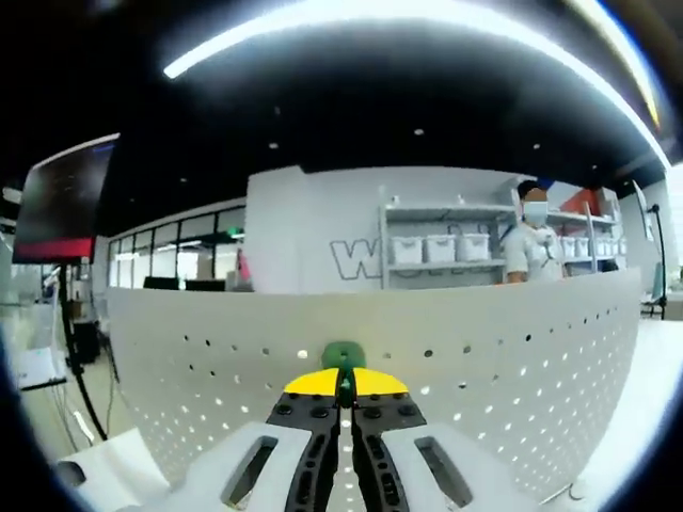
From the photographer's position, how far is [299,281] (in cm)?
265.5

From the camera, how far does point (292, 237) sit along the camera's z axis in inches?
102.57

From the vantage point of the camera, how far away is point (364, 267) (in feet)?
8.72

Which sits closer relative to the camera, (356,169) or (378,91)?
(378,91)

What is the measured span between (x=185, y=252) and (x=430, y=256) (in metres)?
4.18

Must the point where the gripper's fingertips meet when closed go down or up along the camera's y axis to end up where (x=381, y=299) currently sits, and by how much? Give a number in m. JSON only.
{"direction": "up", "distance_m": 0.035}

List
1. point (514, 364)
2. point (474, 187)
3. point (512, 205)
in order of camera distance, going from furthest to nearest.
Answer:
point (474, 187)
point (512, 205)
point (514, 364)

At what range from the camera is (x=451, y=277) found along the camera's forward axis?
245.3 cm

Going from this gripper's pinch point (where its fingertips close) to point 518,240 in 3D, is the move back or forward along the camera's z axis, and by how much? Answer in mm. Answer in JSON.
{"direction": "forward", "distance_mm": 957}

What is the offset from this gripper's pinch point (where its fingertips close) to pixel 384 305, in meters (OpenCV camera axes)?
(0.011, -0.031, 0.000)

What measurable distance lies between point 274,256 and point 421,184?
2032 mm

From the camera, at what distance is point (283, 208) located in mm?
2671

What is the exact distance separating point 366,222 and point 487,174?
188.5 cm

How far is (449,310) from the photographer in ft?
0.40

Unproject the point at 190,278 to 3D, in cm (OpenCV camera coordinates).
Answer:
(-283.1, 27.3, 342.6)

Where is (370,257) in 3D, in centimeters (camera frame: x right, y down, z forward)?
(29.6, -7.5, 265.8)

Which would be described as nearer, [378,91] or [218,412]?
[218,412]

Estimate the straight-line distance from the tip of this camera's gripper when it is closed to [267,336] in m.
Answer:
0.06

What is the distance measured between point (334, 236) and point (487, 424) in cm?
267.5

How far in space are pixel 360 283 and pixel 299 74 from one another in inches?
89.82

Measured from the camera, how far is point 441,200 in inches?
102.41

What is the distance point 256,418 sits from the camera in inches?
5.19

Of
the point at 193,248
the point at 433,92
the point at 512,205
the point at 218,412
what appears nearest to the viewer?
the point at 218,412

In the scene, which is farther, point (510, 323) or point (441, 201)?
point (441, 201)

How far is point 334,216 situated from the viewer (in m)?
2.76

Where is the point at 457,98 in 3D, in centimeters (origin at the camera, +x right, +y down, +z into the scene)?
(105.3, -156.3, 151.6)

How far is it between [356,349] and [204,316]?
0.11 meters
